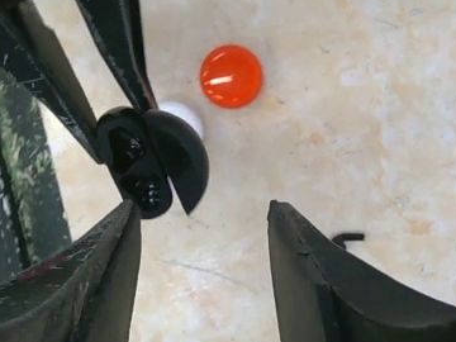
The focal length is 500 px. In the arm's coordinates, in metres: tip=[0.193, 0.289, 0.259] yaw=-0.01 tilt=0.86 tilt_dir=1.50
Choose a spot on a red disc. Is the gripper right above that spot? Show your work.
Red disc: at (229, 69)
Where the gripper would land: (202, 193)
Error right in the image ≈ 0.028 m
Error up in the image ≈ 0.073 m
Image right, in the arm's axes = (cos(yaw), sin(yaw)) = (cos(-0.01), sin(-0.01)) = (1.000, -0.010)
Image up, in the arm's axes = (-sin(yaw), cos(yaw)) = (0.010, 1.000)
Move = error right · image right + error up · image up = 0.028 · (1.000, -0.010) + 0.073 · (0.010, 1.000) = (0.029, 0.073) m
Target = tip + move = (0.193, 0.289) + (0.029, 0.073) = (0.222, 0.362) m
Length of the move = √(0.029² + 0.073²) = 0.079 m
Lined up (within 0.02 m)? 0.079 ≥ 0.02, so no
